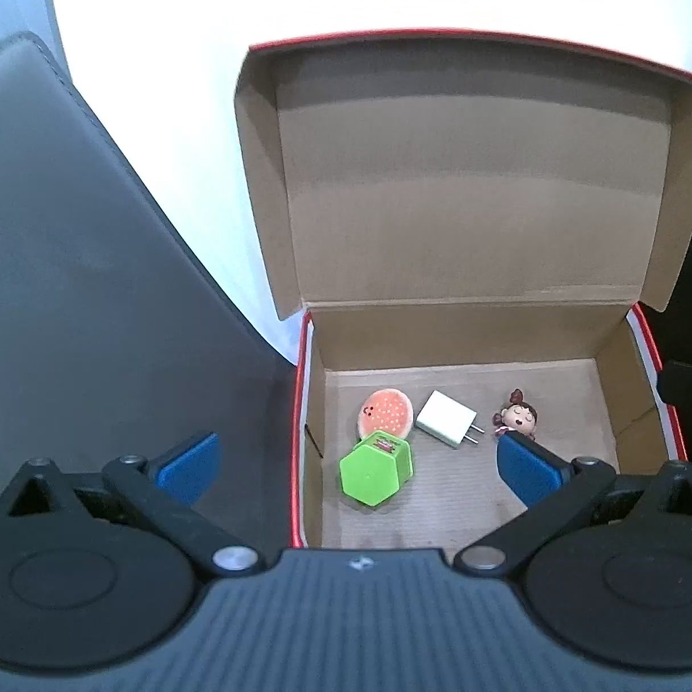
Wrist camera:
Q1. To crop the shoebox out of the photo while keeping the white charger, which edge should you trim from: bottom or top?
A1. top

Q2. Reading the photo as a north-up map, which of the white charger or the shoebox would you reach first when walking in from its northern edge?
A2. the shoebox

